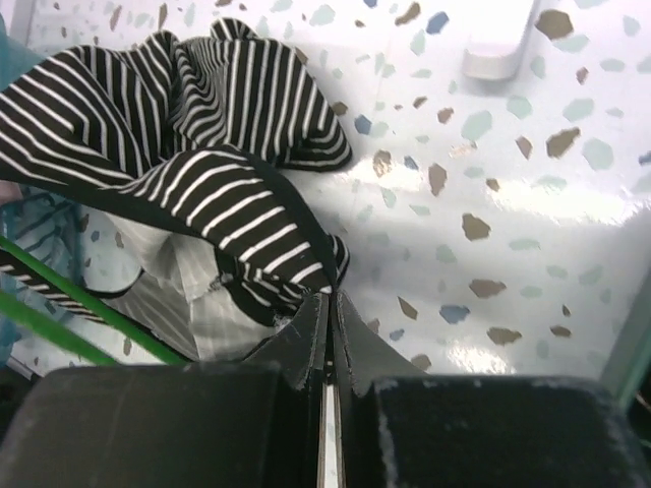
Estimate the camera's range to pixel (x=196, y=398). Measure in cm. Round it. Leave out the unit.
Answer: 3
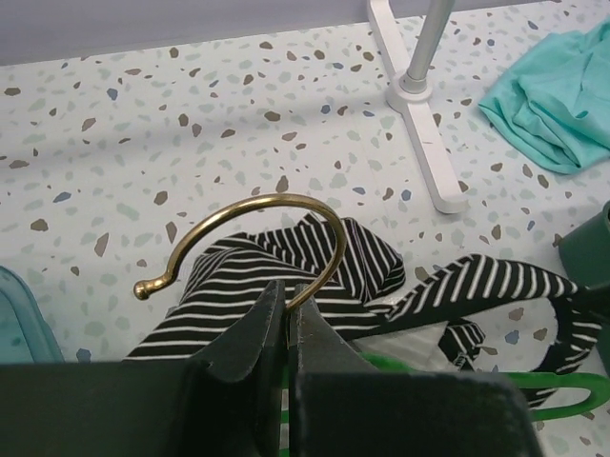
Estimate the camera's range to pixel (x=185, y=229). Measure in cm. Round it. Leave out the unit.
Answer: 41
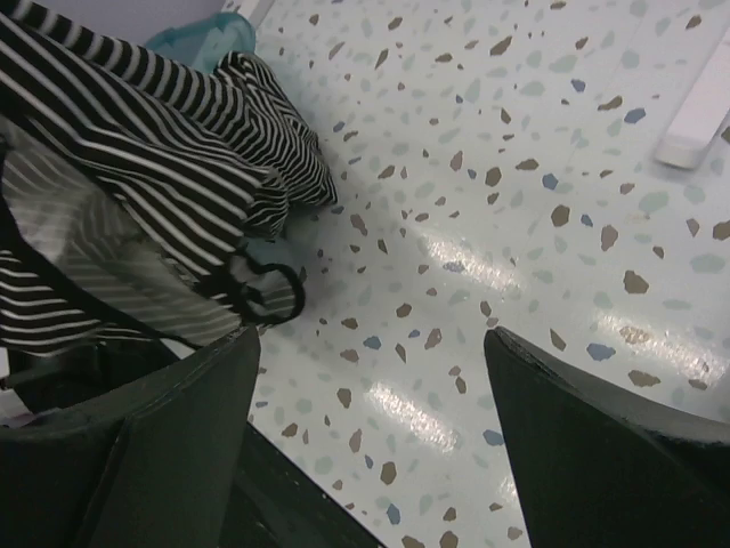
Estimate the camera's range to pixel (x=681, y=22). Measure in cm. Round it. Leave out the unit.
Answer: 36
